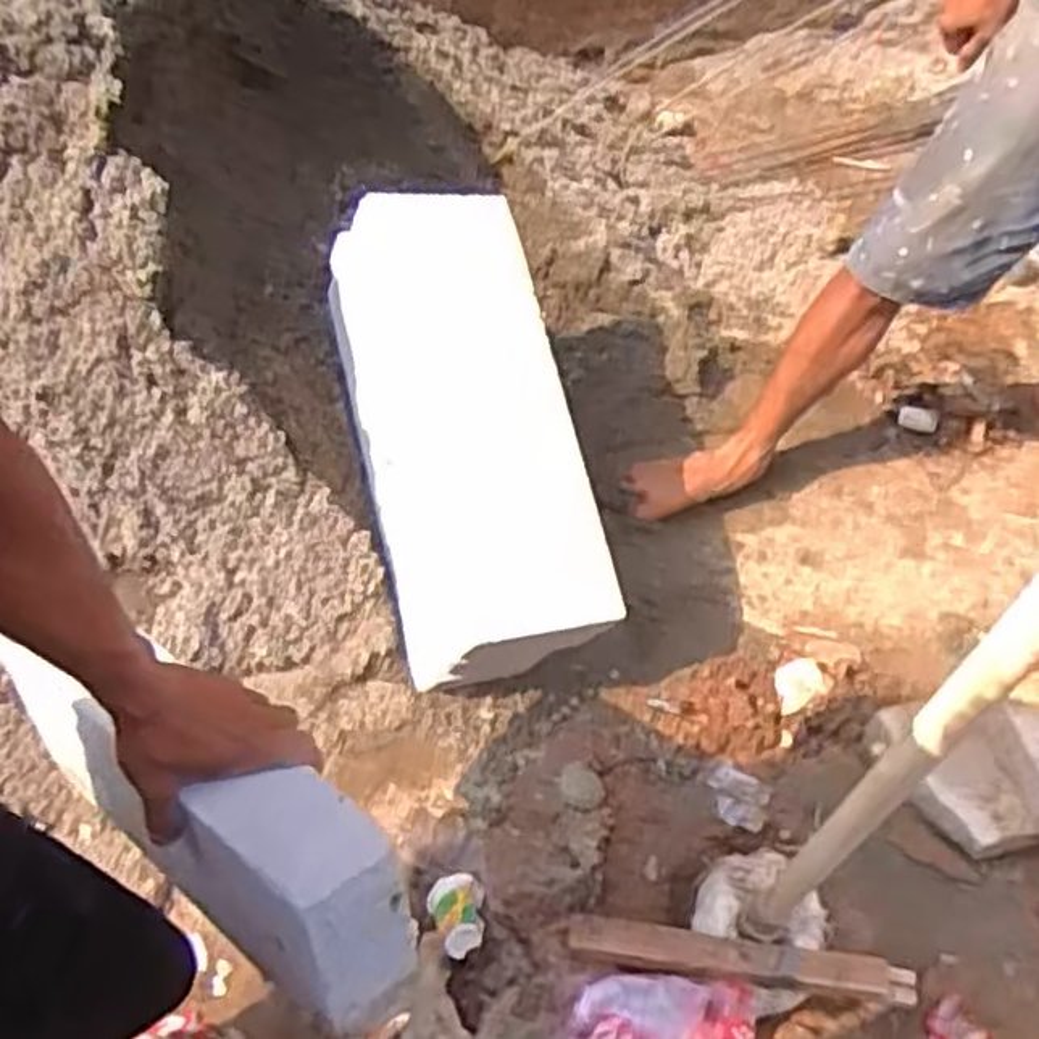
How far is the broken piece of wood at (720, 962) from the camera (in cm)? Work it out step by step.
Edge pixels: (565, 934), (917, 986)
Physical size ≈ 39.3 cm
Apparent size = √((917 - 565)² + (986 - 934)²) = 356 px
Focal length ≈ 1040 px
Depth = focal length × physical size / apparent size = 1040 × 39.3 / 356 = 114.8 cm
